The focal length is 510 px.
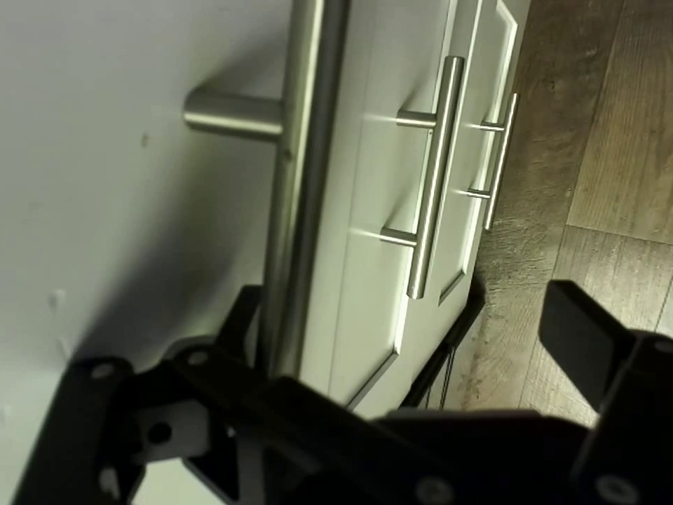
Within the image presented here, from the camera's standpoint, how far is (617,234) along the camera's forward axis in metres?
0.798

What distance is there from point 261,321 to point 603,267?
0.816 metres

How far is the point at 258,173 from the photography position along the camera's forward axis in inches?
6.05

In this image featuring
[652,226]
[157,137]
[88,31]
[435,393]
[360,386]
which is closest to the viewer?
[88,31]

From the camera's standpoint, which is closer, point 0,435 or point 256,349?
point 0,435

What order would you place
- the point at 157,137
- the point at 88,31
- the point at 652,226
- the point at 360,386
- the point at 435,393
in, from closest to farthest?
the point at 88,31, the point at 157,137, the point at 360,386, the point at 435,393, the point at 652,226

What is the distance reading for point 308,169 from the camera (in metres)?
0.105

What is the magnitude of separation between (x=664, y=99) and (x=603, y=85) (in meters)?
0.082

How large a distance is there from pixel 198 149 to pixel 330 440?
79mm

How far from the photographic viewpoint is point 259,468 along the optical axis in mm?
97

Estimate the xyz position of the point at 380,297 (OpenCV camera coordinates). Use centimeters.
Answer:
(3.0, 3.1, 36.0)

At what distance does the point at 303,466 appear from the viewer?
0.270ft

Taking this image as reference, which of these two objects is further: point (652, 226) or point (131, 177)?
point (652, 226)

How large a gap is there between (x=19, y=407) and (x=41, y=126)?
54mm

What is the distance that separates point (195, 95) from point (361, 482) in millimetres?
91

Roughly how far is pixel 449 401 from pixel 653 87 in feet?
1.742

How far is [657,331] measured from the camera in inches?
31.46

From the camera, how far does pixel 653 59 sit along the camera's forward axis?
75.1 centimetres

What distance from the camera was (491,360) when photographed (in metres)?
0.897

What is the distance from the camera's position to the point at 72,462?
81 millimetres

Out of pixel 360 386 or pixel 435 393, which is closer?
pixel 360 386

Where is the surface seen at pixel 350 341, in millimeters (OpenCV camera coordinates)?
(8, 55, 318)

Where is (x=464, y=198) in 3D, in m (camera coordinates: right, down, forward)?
(0.146, -0.062, 0.598)
